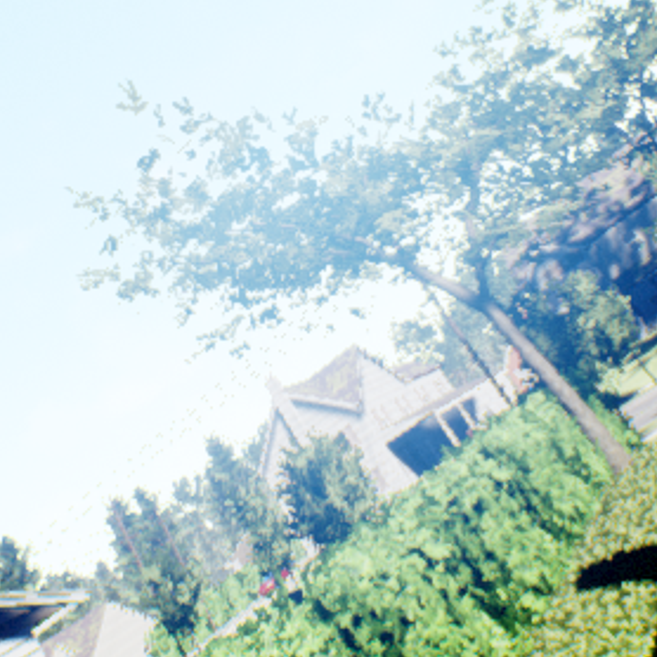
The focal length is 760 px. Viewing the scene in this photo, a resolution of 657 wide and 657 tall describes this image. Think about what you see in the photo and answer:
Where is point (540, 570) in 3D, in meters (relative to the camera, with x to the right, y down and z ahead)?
(3.35, 3.70, 13.88)

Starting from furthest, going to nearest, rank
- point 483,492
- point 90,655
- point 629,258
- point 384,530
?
point 90,655, point 629,258, point 483,492, point 384,530

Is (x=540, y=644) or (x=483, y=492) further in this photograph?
(x=483, y=492)

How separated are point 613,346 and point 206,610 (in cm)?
4932

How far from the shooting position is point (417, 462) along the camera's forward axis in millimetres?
61914

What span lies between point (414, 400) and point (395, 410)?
15.1 feet

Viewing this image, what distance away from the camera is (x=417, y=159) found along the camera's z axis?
72.5 feet

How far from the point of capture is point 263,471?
209 ft

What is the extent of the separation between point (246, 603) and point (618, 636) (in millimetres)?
77150

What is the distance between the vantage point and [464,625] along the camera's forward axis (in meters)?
10.7

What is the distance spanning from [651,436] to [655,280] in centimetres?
3009

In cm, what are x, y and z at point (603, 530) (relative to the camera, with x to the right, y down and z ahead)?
(480, 333, 1511)

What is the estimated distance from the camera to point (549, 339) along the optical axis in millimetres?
28454

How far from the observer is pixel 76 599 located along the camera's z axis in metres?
17.6

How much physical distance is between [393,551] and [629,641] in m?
2.70

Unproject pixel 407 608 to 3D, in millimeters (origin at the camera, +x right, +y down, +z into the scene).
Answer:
(846, 3091, 9864)

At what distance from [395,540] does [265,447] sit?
5193 centimetres

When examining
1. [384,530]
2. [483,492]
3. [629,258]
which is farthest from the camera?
[629,258]

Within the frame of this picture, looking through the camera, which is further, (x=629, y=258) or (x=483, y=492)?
(x=629, y=258)

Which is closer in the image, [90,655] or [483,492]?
[483,492]

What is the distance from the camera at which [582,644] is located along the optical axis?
34.1ft

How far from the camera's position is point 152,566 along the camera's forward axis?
51809 millimetres

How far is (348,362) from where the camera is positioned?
6369 centimetres
